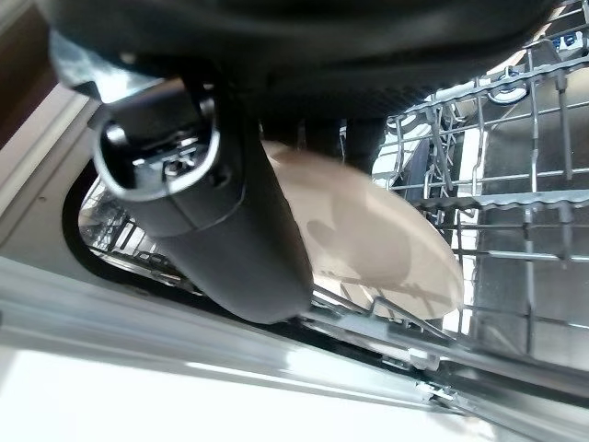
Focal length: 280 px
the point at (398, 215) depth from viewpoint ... 9.8 cm
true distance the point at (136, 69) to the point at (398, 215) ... 8.4 cm
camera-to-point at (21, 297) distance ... 9.0 cm
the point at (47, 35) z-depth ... 11.1 cm
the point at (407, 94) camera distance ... 6.6 cm
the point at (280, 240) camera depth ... 6.5 cm
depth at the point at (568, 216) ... 19.9 cm
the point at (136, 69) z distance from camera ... 4.8 cm
